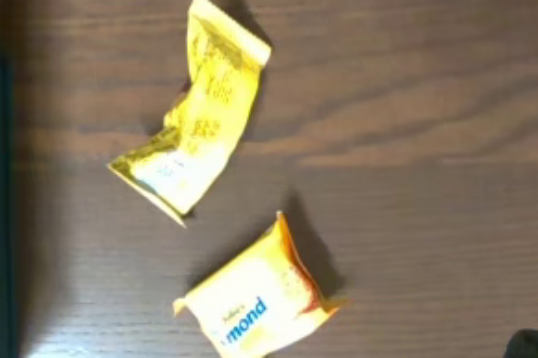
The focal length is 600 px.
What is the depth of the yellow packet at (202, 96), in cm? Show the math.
True span ≈ 10.6 cm
Edge pixels: (150, 200), (239, 25)
Span in pixels = sqrt((239 - 150)^2 + (200 - 25)^2) = 196 px
Distance from the camera = focal length * true span / span in pixels = 600 * 10.6 / 196 = 32.4 cm
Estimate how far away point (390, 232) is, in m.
0.325
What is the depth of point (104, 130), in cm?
34.6
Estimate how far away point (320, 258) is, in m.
0.327
